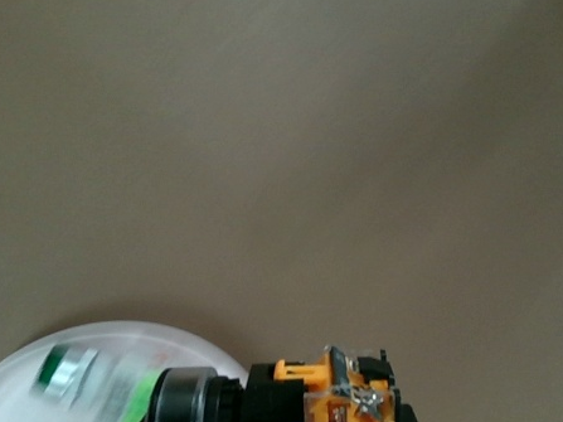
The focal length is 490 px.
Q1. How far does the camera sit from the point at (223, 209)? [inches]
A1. Around 11.6 in

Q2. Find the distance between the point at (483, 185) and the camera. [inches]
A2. Around 12.9 in

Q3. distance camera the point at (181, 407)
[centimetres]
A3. Around 12.9 cm

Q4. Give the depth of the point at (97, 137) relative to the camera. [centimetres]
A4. Around 28.2 cm

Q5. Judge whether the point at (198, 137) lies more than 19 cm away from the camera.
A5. Yes

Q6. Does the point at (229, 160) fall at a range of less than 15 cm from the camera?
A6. No

